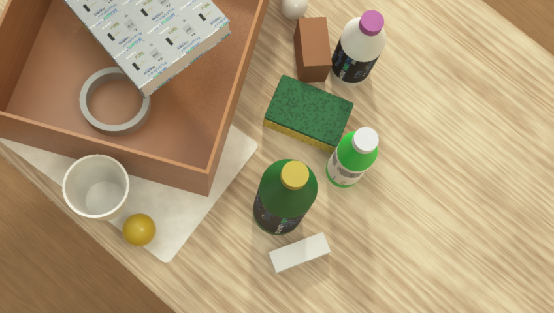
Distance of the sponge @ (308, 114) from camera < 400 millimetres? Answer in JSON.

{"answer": false}

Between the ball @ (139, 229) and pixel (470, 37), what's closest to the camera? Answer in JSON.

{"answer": "ball @ (139, 229)"}

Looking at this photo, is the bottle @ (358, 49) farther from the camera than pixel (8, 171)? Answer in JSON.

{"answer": false}

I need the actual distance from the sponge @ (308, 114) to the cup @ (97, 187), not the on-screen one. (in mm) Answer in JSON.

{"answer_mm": 299}

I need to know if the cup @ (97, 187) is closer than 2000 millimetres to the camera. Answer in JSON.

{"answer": true}

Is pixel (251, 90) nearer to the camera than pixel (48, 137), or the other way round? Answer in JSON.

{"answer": "pixel (48, 137)"}

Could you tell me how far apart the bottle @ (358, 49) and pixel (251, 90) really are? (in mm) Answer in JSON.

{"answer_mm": 173}

